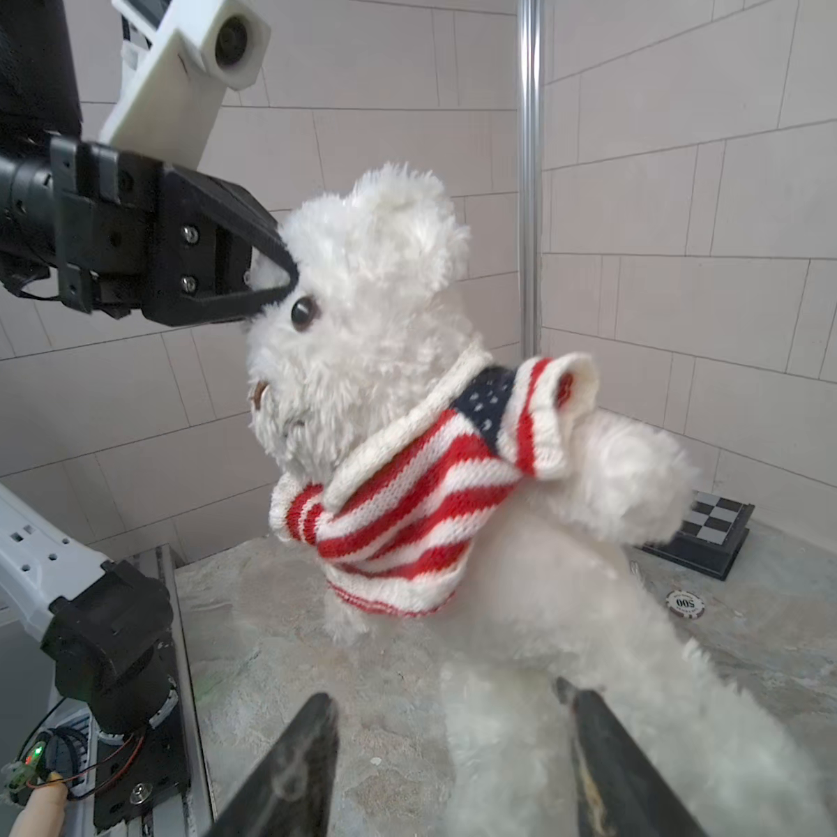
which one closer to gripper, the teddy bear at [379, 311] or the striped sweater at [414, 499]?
the striped sweater
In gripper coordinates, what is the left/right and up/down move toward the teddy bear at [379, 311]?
2.4 cm left / 4.9 cm up
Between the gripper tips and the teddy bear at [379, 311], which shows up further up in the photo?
the teddy bear at [379, 311]
